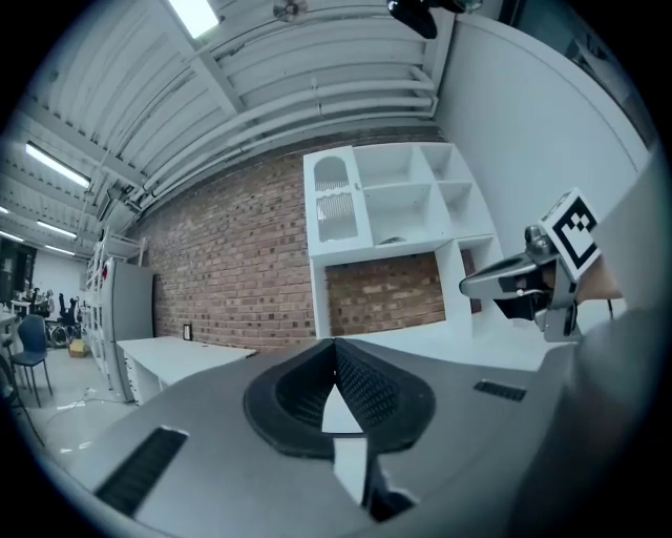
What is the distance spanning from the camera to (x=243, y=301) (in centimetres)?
109.7

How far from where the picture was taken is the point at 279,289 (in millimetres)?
1072

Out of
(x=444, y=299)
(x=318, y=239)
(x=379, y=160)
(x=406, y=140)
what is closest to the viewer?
(x=318, y=239)

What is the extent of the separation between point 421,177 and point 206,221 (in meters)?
1.90

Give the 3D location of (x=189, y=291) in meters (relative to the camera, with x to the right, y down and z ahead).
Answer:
(-1.397, 0.258, 1.200)

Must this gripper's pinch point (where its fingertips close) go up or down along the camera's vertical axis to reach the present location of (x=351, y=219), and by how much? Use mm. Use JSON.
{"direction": "up", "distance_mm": 275}

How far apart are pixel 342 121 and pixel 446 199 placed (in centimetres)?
112.6

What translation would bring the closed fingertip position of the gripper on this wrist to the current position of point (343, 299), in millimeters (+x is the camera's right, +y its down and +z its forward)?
(52, 170, 879)

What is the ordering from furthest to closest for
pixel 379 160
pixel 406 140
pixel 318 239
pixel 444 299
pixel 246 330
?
pixel 406 140
pixel 246 330
pixel 379 160
pixel 444 299
pixel 318 239

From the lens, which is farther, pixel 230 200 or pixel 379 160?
pixel 230 200

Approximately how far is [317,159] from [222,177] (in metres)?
1.33

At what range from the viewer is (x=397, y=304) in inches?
36.84

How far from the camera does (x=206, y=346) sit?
99.8 centimetres

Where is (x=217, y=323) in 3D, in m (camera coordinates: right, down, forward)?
(-0.966, 0.484, 1.096)

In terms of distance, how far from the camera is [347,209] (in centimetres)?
75.8

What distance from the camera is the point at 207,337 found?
1085mm

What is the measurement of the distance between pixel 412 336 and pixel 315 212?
0.86 m

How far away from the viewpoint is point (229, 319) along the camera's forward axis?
108.5cm

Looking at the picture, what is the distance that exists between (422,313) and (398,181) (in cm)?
93.1

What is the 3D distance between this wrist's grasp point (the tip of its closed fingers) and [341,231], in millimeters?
663

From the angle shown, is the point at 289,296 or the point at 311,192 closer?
the point at 311,192

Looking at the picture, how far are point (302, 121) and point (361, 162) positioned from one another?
2.706 feet

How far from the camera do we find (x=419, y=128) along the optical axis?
3.928 feet

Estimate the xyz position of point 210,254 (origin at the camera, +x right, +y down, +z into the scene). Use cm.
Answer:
(-113.1, -9.2, 122.9)

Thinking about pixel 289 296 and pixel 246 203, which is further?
pixel 246 203

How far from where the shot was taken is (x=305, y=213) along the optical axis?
1.15m

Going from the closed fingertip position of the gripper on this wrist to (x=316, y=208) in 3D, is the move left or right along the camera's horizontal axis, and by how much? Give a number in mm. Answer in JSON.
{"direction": "left", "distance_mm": 99}
